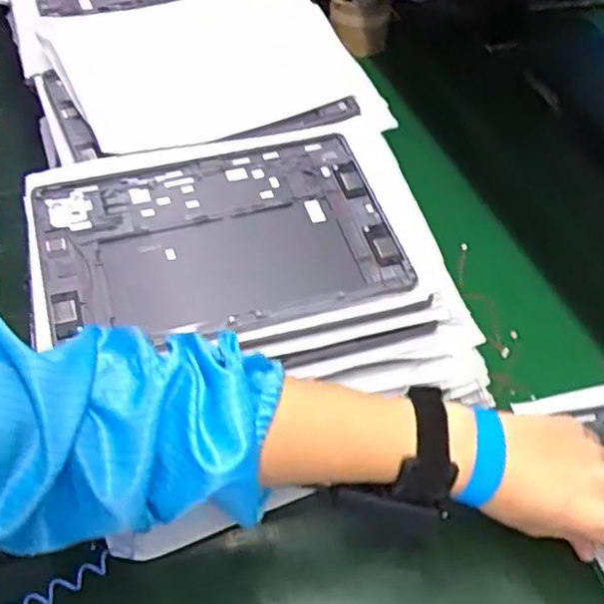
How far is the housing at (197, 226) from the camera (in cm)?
52.3
